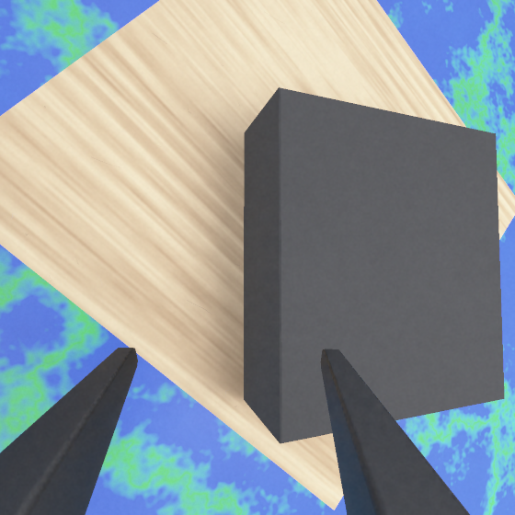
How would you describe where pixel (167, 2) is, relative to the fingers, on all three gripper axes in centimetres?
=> 4.9 left, 13.4 up and 17.9 forward
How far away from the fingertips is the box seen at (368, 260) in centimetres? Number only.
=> 10.6
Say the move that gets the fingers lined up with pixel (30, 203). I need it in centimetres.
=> 11.7 left and 2.7 up
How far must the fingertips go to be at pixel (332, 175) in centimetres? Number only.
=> 11.4
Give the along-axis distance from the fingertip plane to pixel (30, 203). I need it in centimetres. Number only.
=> 8.8
